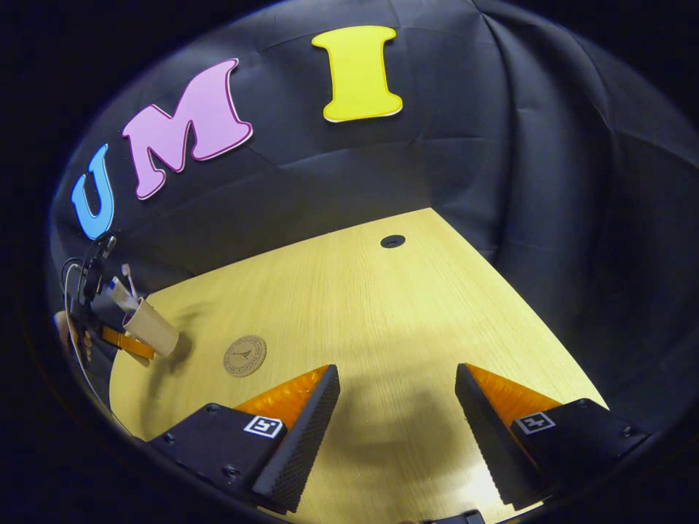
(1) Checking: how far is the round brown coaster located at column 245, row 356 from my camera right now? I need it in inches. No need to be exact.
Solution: Depth: 13 in.
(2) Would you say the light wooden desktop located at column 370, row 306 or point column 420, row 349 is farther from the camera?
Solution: That would be the light wooden desktop located at column 370, row 306.
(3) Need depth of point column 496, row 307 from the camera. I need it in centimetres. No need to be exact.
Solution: Approximately 26 cm.
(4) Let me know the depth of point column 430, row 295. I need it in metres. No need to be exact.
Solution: Somewhere near 0.32 m.
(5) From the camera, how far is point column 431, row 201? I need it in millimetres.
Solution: The depth is 562 mm.
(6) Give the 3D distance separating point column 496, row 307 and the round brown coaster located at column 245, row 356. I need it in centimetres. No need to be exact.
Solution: Straight line: 38 cm.
